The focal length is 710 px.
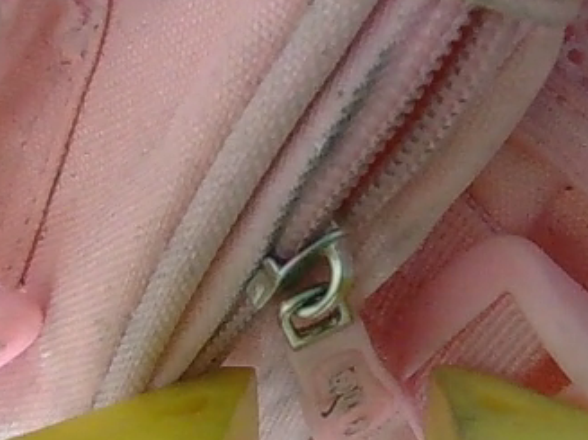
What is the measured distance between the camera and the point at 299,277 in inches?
3.25

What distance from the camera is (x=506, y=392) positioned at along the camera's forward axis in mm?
82

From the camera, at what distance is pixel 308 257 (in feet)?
0.27

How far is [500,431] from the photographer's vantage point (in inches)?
2.90

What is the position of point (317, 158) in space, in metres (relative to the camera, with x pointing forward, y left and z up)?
(0.074, -0.002, 0.006)

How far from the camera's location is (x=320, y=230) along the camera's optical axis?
8.0 centimetres

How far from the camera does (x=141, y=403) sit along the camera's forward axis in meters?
0.08

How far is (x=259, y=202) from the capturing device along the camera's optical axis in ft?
0.25

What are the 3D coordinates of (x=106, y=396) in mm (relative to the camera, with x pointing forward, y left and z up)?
(89, 22, -21)

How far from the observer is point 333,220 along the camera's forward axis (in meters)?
0.08

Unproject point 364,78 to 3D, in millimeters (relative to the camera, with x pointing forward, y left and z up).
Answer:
(69, -7, 14)

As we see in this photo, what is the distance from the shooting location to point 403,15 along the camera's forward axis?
66 millimetres
